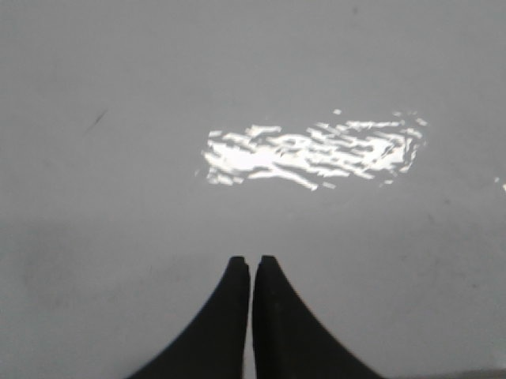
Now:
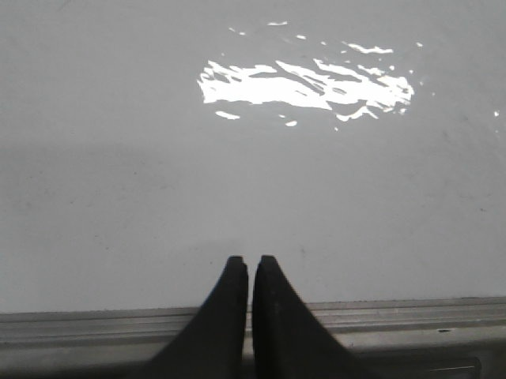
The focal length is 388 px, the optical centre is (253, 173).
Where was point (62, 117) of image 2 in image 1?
[78, 223]
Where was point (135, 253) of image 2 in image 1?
[143, 350]
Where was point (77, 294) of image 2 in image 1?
out of view
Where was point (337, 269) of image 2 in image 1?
hidden
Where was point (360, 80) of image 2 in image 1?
[343, 172]
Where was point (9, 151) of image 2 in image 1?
[30, 258]
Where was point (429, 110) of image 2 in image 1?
[408, 195]
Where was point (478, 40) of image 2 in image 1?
[446, 130]
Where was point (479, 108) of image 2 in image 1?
[454, 191]
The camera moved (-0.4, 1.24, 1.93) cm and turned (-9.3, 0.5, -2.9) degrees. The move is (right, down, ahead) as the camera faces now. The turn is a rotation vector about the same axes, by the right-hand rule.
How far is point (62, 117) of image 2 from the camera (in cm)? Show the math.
In image 1: (78, 223)
Lens distortion: small
Corrected for the turn = (78, 223) rotated by (9.3, -0.5, 2.9) degrees = (74, 151)
Parallax in y = 151 - 117 = 34 px
Pixels from centre = 151 - 173 = -22 px
Depth = (focal length × move down - pixels from centre × move ahead) / parallax = (388 × 1.24 - (-22) × 1.93) / 34 = (481.12 - (-42.46)) / 34 = 523.58 / 34 = 15.4 cm
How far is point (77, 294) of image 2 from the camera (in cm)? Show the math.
In image 1: out of view, so can't triangulate
Estimated depth ≈ 15.1 cm
